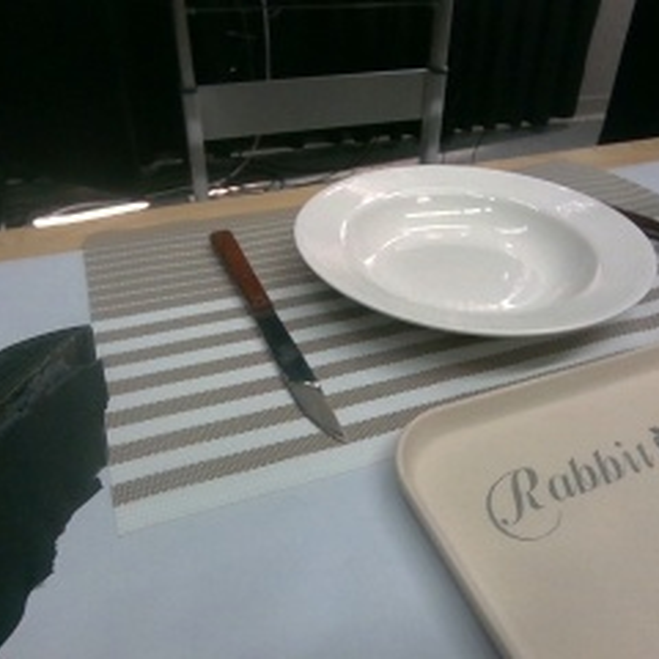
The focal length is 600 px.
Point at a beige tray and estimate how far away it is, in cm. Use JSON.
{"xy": [605, 569], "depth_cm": 21.7}
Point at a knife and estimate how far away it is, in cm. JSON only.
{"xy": [297, 377], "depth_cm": 30.1}
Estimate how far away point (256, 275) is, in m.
0.37
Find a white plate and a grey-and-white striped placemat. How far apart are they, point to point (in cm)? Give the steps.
White plate: pixel (476, 251), depth: about 40.1 cm
Grey-and-white striped placemat: pixel (212, 440), depth: about 26.9 cm
Difference across the image: about 18.1 cm
Depth difference = 40.1 - 26.9 = 13.2 cm
Distance = sqrt(difference across the image^2 + depth difference^2) = sqrt(18.1^2 + 13.2^2) = 22.4 cm
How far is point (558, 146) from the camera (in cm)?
249.2
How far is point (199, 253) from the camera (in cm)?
40.6
